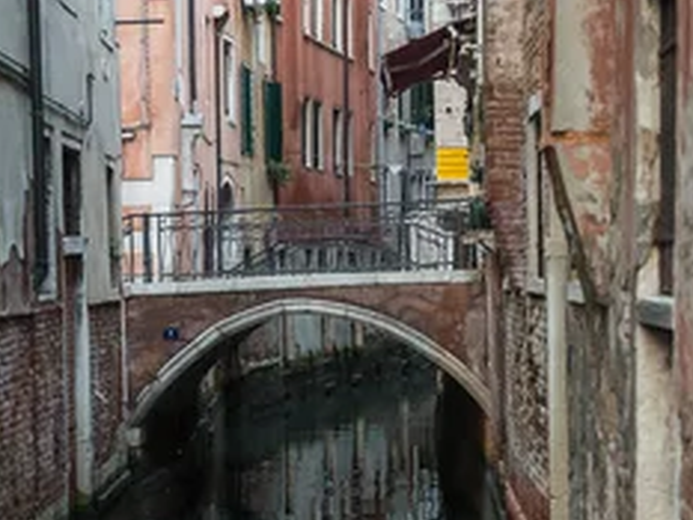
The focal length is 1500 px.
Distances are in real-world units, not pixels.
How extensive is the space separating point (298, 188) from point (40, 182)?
705 inches

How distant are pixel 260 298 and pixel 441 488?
3099 millimetres

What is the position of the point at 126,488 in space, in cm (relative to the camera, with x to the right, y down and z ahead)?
(-233, 242, 1577)

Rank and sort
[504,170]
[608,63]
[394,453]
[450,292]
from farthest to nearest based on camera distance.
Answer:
[394,453] > [450,292] > [504,170] > [608,63]

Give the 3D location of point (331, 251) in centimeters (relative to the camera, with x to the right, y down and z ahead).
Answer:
(-21, -12, 2132)

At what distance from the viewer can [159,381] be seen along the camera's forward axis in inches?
649

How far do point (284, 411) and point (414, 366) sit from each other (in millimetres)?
9154

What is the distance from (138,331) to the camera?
654 inches

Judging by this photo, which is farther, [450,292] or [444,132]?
[444,132]

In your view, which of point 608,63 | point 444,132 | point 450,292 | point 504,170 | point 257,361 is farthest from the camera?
point 444,132

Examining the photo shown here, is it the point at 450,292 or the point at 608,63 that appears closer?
the point at 608,63

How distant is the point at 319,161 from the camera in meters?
31.4

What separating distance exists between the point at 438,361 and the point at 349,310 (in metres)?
1.15

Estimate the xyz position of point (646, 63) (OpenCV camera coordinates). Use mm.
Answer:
(1204, -786, 6038)

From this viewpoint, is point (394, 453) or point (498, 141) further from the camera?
point (394, 453)

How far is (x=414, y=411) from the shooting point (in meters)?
26.7

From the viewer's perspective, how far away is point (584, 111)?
7.36 meters

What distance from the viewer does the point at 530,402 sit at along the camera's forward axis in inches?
442

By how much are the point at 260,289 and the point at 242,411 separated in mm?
7393

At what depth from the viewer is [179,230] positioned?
18157 mm

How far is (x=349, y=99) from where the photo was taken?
111 feet

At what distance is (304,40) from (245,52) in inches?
190

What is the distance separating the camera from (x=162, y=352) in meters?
16.5
